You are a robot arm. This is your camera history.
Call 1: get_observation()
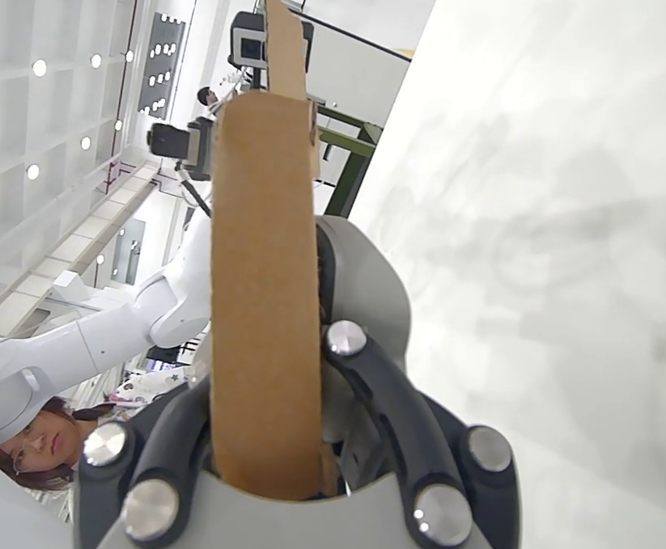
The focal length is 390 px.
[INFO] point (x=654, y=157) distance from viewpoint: 21 cm.
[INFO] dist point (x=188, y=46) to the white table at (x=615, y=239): 676 cm.
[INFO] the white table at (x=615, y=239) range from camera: 23 cm.
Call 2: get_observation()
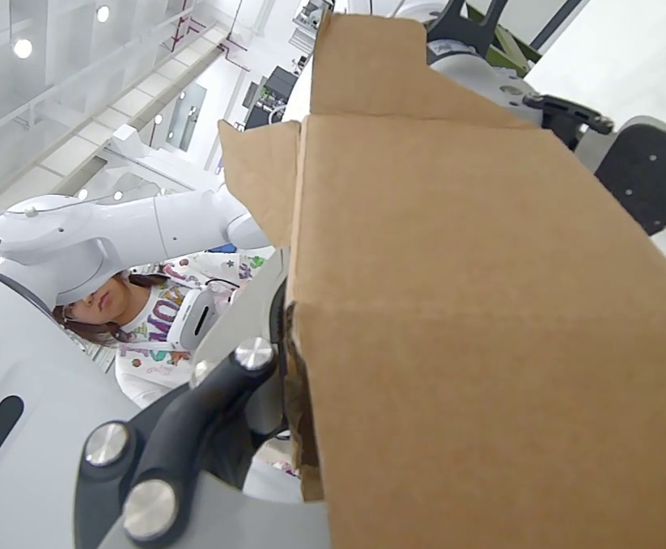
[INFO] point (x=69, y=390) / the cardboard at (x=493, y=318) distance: 43 cm.
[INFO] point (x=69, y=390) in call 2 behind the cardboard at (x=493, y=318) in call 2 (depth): 30 cm.
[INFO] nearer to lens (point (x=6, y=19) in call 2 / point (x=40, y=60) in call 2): Point (x=6, y=19) in call 2.
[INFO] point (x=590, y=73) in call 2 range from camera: 39 cm.
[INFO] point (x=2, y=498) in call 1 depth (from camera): 38 cm.
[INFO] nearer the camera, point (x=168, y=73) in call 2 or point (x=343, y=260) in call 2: Point (x=343, y=260) in call 2.
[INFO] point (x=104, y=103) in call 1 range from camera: 570 cm.
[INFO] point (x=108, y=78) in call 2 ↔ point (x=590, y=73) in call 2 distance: 676 cm.
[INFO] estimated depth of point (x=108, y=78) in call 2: 533 cm.
